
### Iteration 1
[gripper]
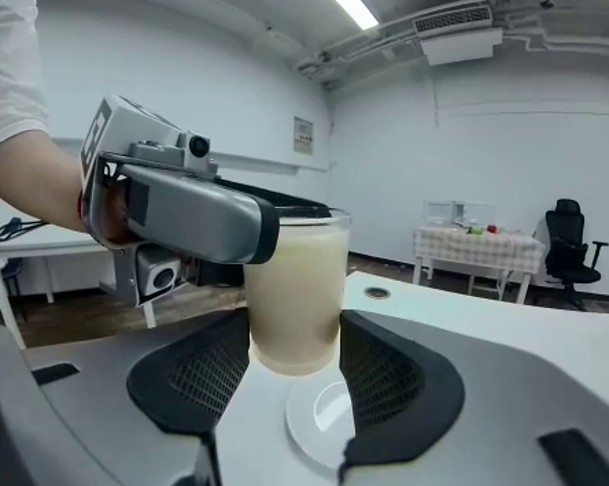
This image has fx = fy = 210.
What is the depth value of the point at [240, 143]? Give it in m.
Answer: 2.09 m
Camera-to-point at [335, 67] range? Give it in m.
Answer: 2.36 m

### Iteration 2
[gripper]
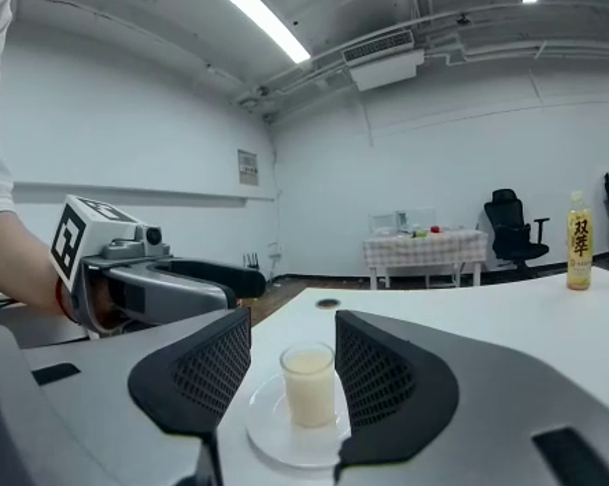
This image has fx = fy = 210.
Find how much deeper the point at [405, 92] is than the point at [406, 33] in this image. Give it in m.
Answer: 0.87 m
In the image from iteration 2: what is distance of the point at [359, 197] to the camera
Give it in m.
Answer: 2.85 m
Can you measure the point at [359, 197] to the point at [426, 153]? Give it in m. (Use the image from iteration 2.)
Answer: 1.07 m
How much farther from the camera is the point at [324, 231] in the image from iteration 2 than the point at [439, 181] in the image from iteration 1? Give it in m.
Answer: 0.88 m
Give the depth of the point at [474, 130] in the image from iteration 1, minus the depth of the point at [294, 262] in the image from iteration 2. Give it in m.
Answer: -1.65 m
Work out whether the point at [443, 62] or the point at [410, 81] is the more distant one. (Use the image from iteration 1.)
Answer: the point at [410, 81]
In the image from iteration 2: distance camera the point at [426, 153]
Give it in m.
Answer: 2.32 m
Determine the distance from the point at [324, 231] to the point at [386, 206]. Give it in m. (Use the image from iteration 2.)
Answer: 0.99 m
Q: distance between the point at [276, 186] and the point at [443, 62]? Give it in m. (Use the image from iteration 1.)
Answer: 2.72 m
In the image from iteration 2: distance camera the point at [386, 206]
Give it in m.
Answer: 2.70 m
